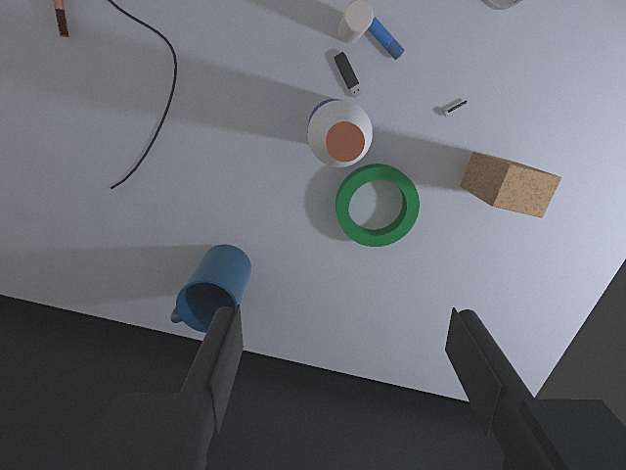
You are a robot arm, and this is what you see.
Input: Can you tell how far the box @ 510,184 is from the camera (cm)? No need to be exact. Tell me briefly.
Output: The box @ 510,184 has a depth from the camera of 39 cm.
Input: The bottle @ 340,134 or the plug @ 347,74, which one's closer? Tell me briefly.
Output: Depth-wise, of the plug @ 347,74 and the bottle @ 340,134, the nearer is the bottle.
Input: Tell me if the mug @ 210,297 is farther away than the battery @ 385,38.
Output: yes
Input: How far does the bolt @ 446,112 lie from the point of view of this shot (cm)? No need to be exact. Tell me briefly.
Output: In this image, the depth of the bolt @ 446,112 is roughly 45 cm.
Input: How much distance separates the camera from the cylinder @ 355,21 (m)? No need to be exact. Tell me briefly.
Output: In camera coordinates, the cylinder @ 355,21 has a depth of 0.34 m.
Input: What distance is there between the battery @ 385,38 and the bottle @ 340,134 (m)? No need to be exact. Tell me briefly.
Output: The distance from the battery @ 385,38 to the bottle @ 340,134 is 0.21 m.
